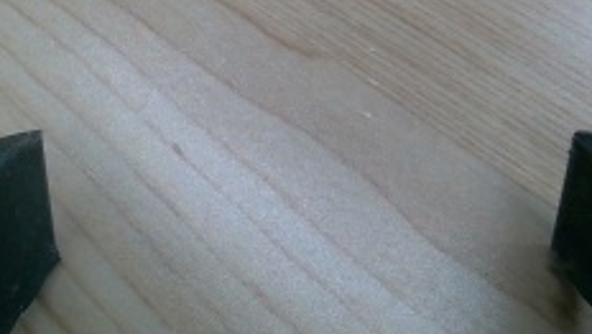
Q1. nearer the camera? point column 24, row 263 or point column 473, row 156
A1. Point column 24, row 263

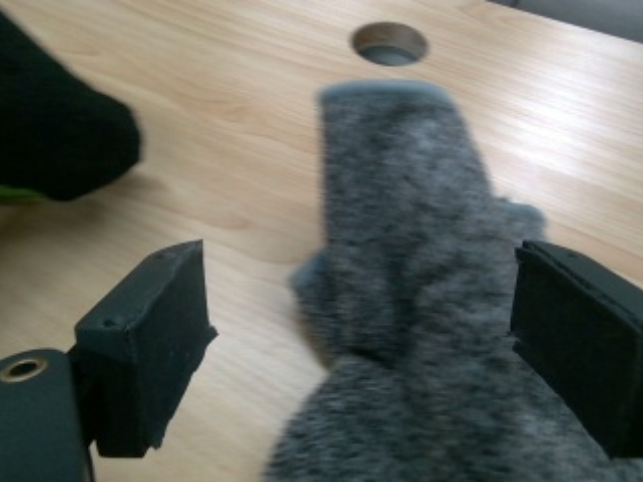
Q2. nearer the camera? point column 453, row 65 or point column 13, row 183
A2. Point column 13, row 183

